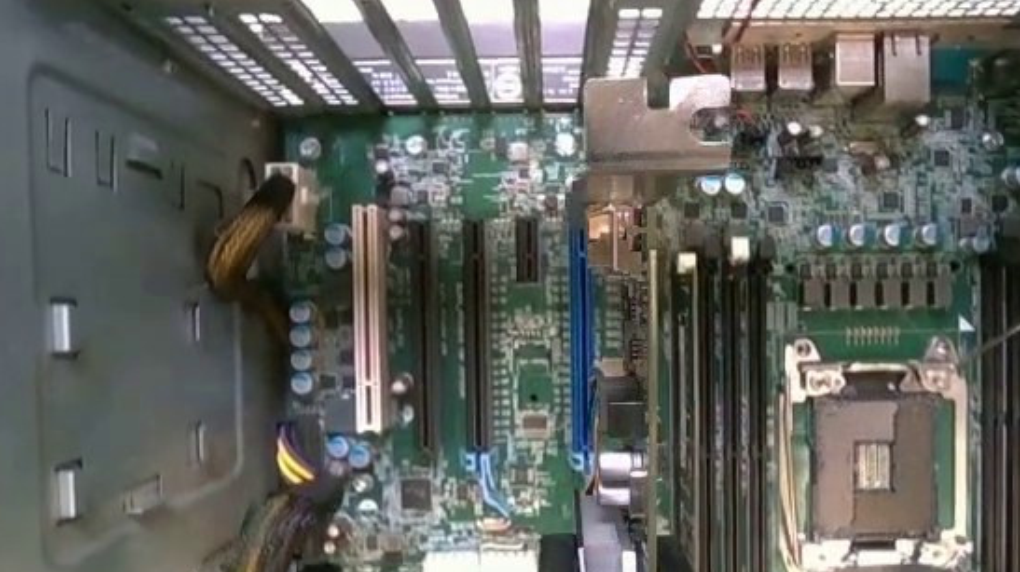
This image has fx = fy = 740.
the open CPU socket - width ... 7.6 centimeters
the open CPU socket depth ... 29.1 centimeters
